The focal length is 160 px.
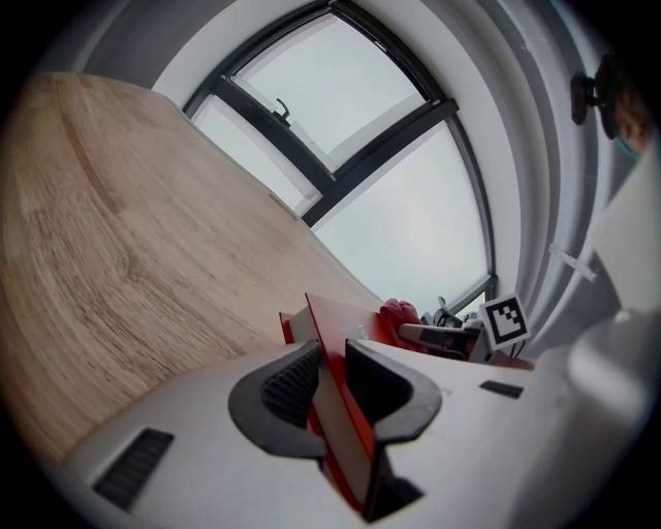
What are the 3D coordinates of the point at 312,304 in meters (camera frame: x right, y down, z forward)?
(-0.014, 0.033, 0.126)

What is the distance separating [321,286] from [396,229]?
0.82 m

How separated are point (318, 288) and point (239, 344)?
0.19 meters

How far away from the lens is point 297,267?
0.28m

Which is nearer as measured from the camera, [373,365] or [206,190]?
[373,365]

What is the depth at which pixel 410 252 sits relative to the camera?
103.5 cm

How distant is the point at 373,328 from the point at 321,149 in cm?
86.8

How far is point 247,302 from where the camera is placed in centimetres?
14.7

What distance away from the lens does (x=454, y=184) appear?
812 mm

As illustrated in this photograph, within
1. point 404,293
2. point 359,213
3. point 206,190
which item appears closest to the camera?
point 206,190

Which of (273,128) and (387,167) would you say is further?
(387,167)

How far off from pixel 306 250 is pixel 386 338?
10.25 inches

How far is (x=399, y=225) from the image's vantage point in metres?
0.94

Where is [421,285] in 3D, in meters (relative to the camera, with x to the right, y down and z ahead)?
(0.776, 0.183, 1.195)

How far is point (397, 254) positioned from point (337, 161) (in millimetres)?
708

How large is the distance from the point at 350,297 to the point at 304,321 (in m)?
0.30

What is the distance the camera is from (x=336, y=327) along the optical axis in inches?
5.05

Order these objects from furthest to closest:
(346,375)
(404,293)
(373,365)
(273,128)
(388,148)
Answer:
(404,293), (388,148), (273,128), (346,375), (373,365)

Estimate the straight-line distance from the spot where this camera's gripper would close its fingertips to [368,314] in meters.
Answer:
0.10

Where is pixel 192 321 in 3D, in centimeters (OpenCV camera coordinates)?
(-10.3, 4.4, 9.1)

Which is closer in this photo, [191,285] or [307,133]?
[191,285]

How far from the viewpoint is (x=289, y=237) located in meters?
0.34

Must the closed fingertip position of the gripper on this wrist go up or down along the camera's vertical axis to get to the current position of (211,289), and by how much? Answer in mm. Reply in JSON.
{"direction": "up", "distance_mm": 30}

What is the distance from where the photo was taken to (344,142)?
2.263ft

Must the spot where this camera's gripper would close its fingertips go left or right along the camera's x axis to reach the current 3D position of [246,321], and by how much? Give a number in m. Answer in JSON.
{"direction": "left", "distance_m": 0.086}

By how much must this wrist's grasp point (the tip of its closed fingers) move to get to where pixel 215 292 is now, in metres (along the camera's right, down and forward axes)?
(-0.113, -0.027, 0.014)

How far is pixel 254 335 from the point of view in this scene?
129mm
